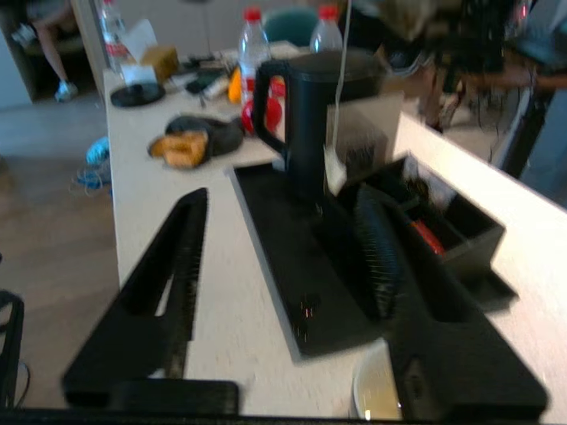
From the lens, the point at column 36, row 394 is about 1.21 meters away.
From the lens, the point at column 43, row 93 is about 3.57 meters away.
From the lens, the point at column 377, row 143 is about 0.51 meters away.
From the lens, the point at column 270, row 115 is about 0.74 meters away.
